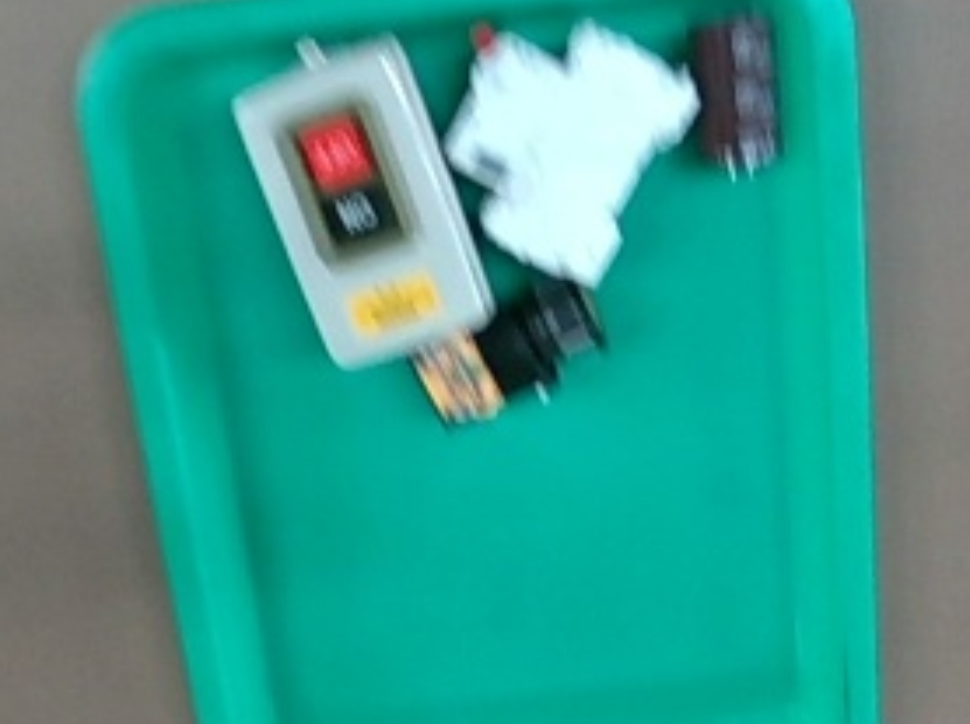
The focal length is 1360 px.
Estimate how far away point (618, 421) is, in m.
0.517
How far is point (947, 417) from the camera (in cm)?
51.4
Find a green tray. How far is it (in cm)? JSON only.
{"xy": [499, 652], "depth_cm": 54.9}
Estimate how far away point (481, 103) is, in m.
0.451
